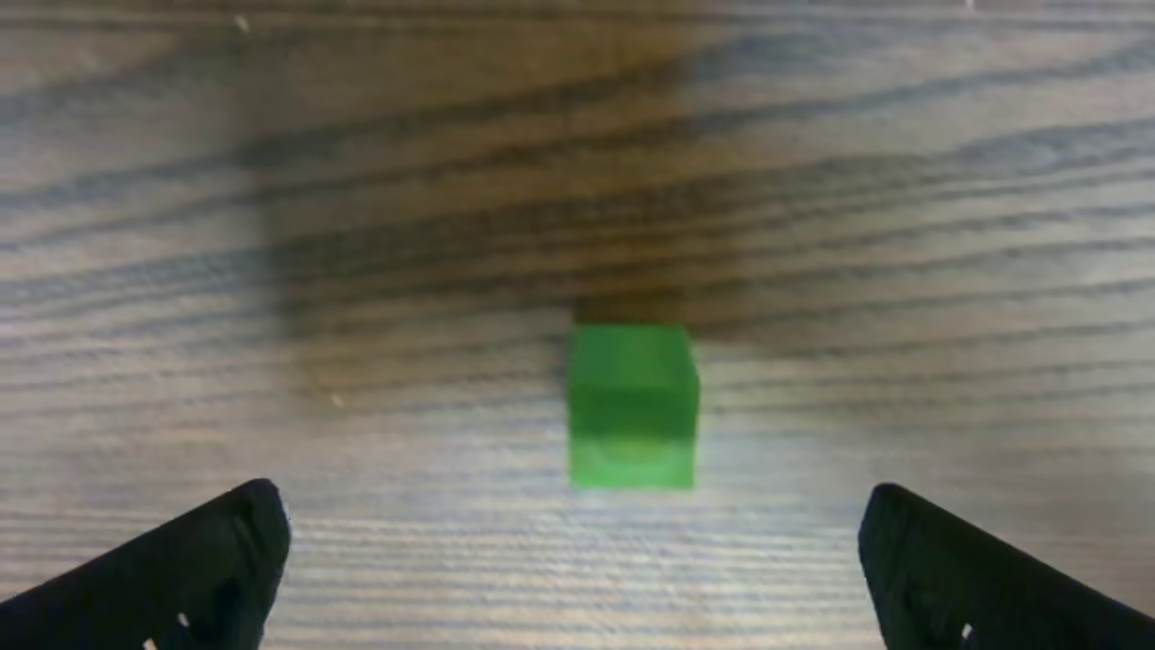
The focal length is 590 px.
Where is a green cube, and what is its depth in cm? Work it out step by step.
Pixel: (632, 360)
Endpoints: (634, 325), (634, 486)
Size in the image = 486 − 325 = 161 px
Physical size ≈ 3.5 cm
Distance from the camera = focal length × physical size ÷ size in the image = 590 × 3.5 ÷ 161 = 12.8 cm
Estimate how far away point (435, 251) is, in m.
0.129
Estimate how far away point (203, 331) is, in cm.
14.0
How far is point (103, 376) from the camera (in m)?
0.147
